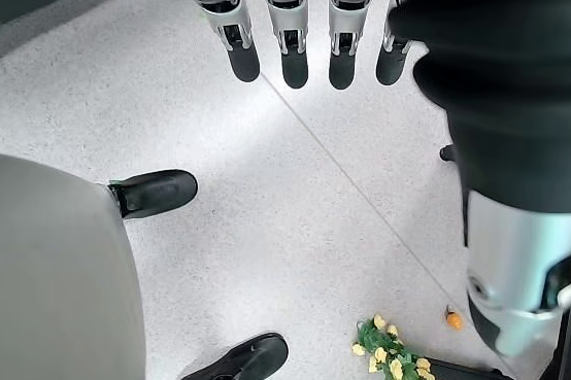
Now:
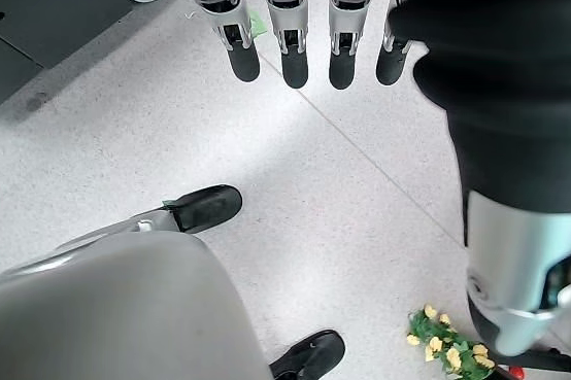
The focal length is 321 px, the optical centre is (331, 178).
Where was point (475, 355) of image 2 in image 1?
[418, 368]
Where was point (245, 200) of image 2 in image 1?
[201, 189]
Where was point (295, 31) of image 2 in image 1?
on the gripper
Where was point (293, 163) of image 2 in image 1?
[256, 156]
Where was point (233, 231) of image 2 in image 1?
[184, 220]
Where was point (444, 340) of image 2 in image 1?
[389, 351]
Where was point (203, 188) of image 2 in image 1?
[156, 171]
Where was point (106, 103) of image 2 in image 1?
[62, 69]
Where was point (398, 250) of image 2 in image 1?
[354, 257]
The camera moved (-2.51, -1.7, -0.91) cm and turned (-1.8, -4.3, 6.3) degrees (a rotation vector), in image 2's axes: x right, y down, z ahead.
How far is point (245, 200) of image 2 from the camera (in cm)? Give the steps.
Match in image 1: (201, 189)
Lens distortion: small
Corrected for the turn = (201, 189) rotated by (1.8, 4.3, -6.3) degrees = (230, 191)
Shift in x = 230 - 245 = -15 px
Pixels from centre = 230 - 331 = -101 px
Depth = (focal length * move right - pixels from centre * move ahead) / shift = (321 * (-2.51) - (-101) * (-0.91)) / (-15) = (-805.71 - 91.91) / (-15) = -897.62 / (-15) = 59.8 cm
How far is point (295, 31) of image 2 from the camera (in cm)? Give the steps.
Match in image 1: it moves with the camera, so can't triangulate
Depth by eye ≈ 15.4 cm
